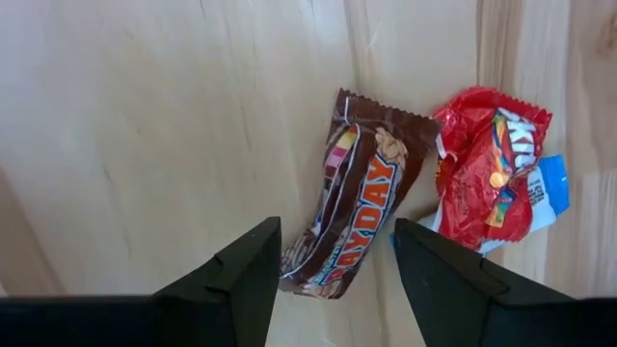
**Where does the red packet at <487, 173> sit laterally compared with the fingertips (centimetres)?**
5.9 centimetres right.

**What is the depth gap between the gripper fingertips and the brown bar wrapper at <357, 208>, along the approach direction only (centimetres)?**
1.1 centimetres.

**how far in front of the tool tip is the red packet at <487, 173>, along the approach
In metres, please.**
0.019 metres.

